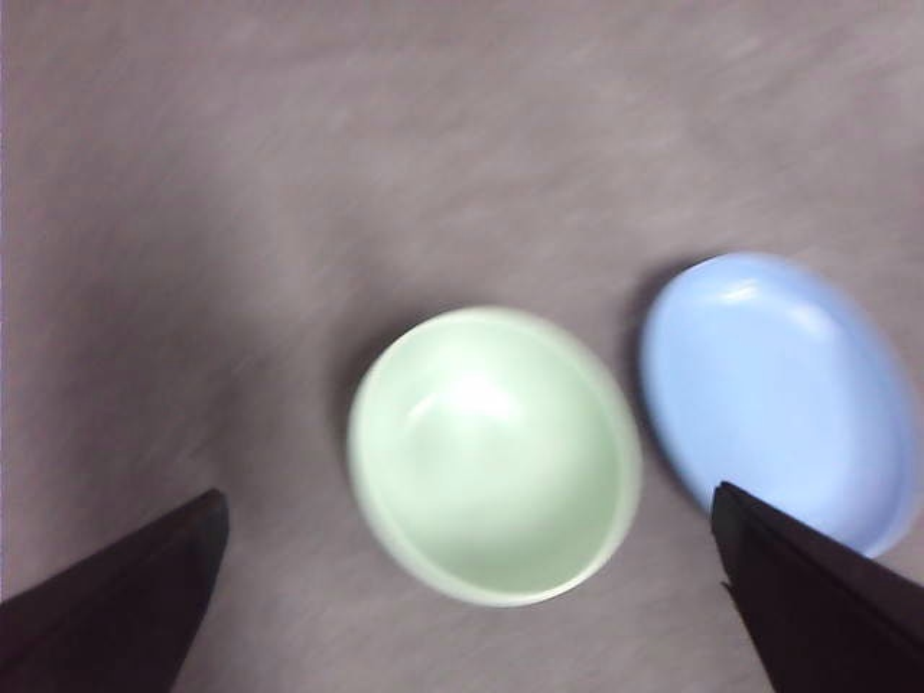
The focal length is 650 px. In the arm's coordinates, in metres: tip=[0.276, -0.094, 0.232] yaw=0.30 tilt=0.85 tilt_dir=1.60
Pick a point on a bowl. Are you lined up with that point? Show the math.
Bowl: pixel (494, 452)
Going straight down, the gripper lands at: (343, 603)
Gap right in the image ≈ 0.074 m
Gap up in the image ≈ 0.078 m
Image right, in the arm's axes = (cos(yaw), sin(yaw)) = (cos(0.30), sin(0.30)) = (0.955, 0.296)
Image up, in the arm's axes = (-sin(yaw), cos(yaw)) = (-0.296, 0.955)
Move = gap right × image right + gap up × image up = 0.074 × (0.955, 0.296) + 0.078 × (-0.296, 0.955) = (0.048, 0.096) m
Target = tip + move = (0.276, -0.094) + (0.048, 0.096) = (0.324, 0.002) m
Length of the move = √(0.048² + 0.096²) = 0.107 m
Lined up (within 0.02 m)? 0.107 ≥ 0.02, so no
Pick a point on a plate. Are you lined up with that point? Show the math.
Plate: pixel (787, 397)
Going straight down, the gripper lands at: (343, 603)
Gap right in the image ≈ 0.276 m
Gap up in the image ≈ 0.130 m
Image right, in the arm's axes = (cos(yaw), sin(yaw)) = (cos(0.30), sin(0.30)) = (0.955, 0.296)
Image up, in the arm's axes = (-sin(yaw), cos(yaw)) = (-0.296, 0.955)
Move = gap right × image right + gap up × image up = 0.276 × (0.955, 0.296) + 0.130 × (-0.296, 0.955) = (0.225, 0.206) m
Target = tip + move = (0.276, -0.094) + (0.225, 0.206) = (0.501, 0.112) m
Length of the move = √(0.225² + 0.206²) = 0.305 m
Lined up (within 0.02 m)? 0.305 ≥ 0.02, so no
